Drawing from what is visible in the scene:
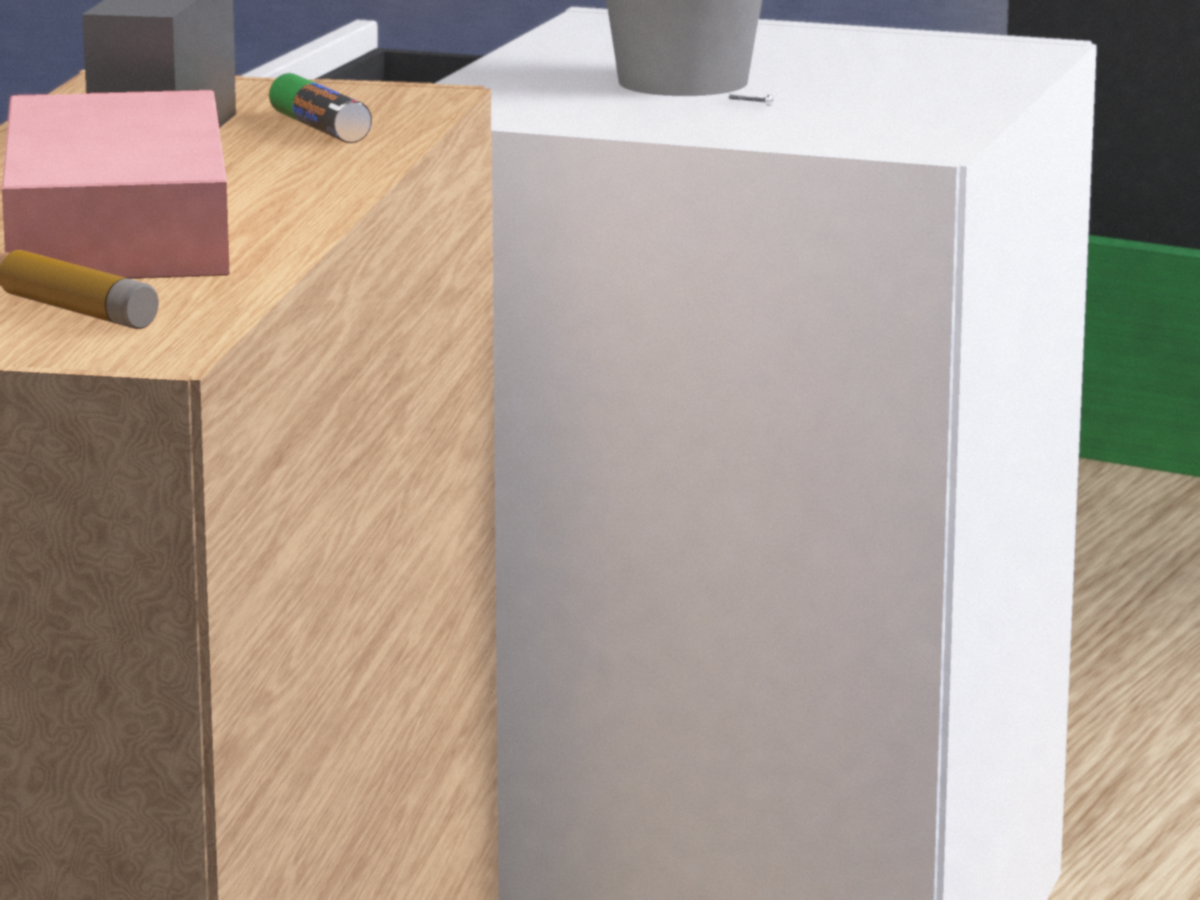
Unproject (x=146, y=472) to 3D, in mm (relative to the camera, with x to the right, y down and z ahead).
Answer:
(-151, 8, 1217)

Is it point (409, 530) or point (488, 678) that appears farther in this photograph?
point (488, 678)

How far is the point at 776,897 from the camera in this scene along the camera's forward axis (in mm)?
1767

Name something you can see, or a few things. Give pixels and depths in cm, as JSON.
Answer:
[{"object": "box", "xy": [118, 182], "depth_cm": 131.5}]

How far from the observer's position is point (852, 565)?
1.703 m

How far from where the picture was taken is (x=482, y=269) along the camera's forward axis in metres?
1.639

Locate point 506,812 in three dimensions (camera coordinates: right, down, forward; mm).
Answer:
(-46, 179, 1802)

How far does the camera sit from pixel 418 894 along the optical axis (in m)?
1.581

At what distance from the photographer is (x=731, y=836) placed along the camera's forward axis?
1.765 meters

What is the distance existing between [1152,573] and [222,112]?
3.633 ft

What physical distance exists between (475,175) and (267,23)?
3751 mm

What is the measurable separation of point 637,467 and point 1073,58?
33.2 centimetres

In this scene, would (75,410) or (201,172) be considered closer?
(75,410)

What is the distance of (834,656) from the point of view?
171.9 centimetres

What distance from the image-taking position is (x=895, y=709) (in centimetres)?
171.7

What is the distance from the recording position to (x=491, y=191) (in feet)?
5.410

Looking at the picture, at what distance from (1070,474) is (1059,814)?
20.1cm

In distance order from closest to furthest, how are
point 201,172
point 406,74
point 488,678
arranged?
point 201,172, point 488,678, point 406,74
